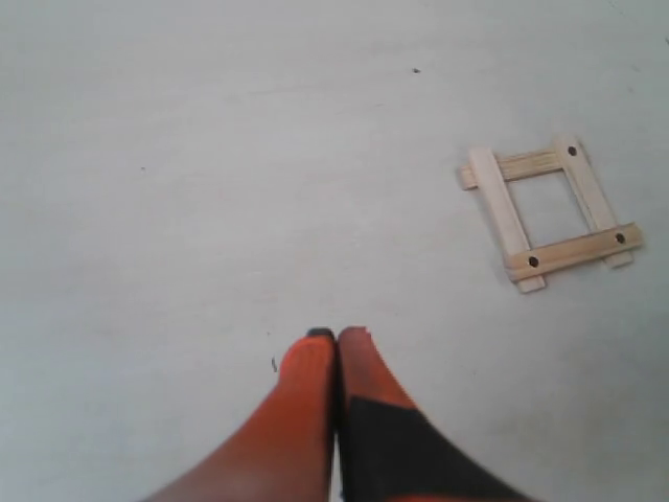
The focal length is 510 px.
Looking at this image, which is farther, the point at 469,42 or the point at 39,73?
the point at 469,42

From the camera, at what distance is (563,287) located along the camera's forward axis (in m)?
0.369

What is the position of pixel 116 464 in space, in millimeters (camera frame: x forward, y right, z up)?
(274, -114, -125)

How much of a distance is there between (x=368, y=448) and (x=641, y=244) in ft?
1.247

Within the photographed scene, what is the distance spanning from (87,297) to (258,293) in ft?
0.325

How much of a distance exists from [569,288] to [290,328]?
20.2 cm

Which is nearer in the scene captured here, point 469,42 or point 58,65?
point 58,65

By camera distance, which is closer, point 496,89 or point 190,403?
point 190,403

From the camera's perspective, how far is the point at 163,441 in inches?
11.13

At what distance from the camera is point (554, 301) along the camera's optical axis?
363 millimetres

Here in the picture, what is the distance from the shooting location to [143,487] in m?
0.273

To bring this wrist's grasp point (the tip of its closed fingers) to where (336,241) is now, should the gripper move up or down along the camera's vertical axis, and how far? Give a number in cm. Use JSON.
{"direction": "up", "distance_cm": 2.3}

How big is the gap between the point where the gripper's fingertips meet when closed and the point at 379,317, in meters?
0.218

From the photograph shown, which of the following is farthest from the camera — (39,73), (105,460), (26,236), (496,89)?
(496,89)

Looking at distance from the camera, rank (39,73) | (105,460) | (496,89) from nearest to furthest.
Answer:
(105,460), (39,73), (496,89)

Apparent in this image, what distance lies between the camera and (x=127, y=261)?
31.6 cm

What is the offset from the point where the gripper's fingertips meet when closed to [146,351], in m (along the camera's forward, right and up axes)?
(0.179, -0.109, -0.040)

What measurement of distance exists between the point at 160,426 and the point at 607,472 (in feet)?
0.893

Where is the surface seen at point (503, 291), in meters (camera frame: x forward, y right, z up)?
(0.358, 0.118, -0.044)

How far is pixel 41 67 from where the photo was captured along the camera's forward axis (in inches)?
14.04

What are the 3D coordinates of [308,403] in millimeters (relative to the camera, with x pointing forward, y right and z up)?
(83, -4, -28)

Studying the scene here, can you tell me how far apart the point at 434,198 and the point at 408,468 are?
12.67 inches

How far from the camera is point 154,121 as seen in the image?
14.05 inches

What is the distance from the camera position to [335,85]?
400 millimetres

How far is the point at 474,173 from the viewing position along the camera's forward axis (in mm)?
385

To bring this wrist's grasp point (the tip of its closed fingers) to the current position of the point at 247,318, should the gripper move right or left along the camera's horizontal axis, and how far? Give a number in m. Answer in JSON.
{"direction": "left", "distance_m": 0.055}

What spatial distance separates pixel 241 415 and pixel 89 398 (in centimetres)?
8.3
